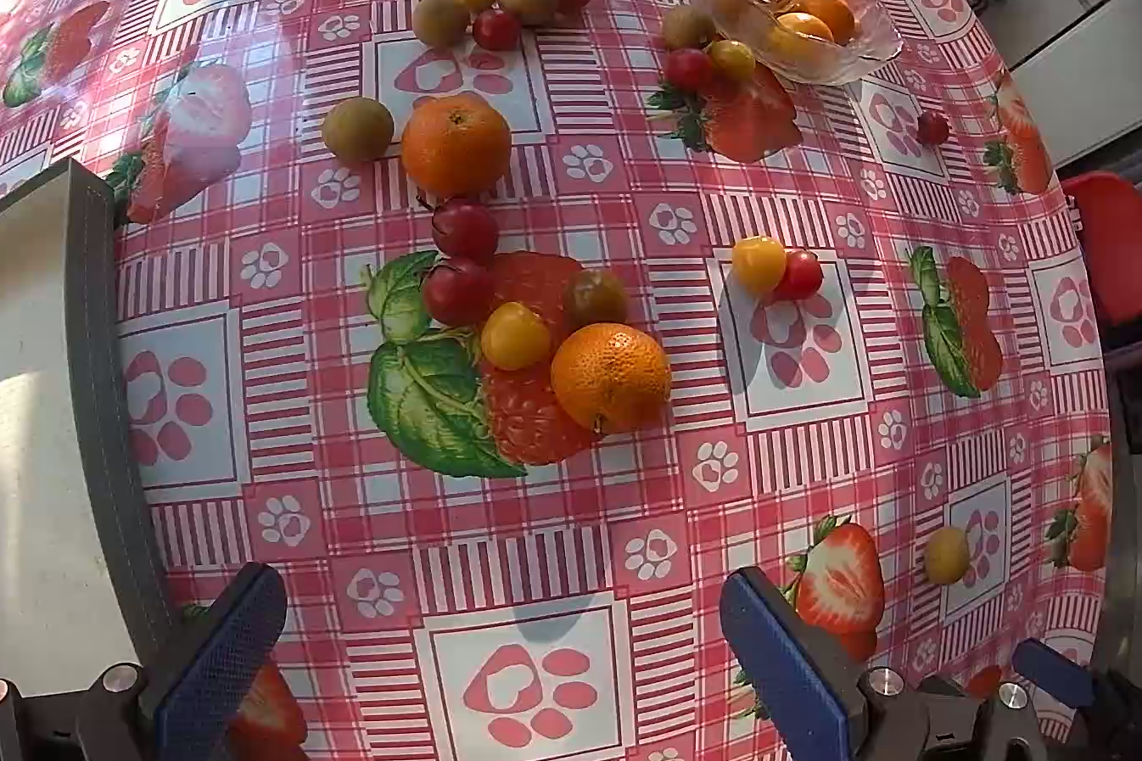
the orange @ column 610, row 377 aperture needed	1.4 inches
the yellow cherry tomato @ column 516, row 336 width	0.9 inches
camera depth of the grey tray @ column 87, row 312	5.8 inches
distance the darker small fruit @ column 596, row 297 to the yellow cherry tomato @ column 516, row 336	1.2 inches
